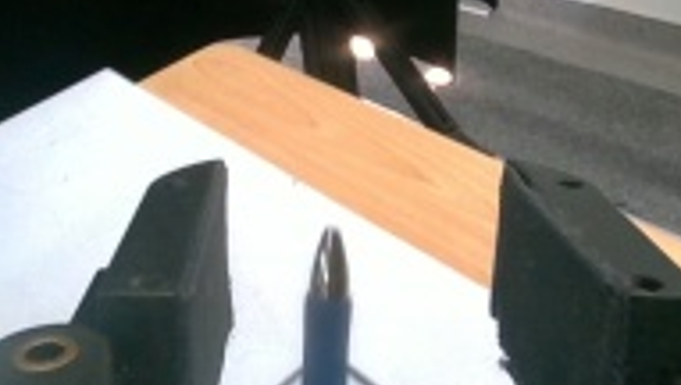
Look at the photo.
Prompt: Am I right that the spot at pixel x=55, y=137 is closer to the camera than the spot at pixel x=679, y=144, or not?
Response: Yep

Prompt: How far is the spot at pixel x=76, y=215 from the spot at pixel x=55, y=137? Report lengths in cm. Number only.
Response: 8.3

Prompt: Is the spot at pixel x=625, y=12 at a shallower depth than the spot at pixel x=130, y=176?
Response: Nope

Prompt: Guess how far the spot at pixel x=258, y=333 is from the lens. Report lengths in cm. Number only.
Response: 33.7

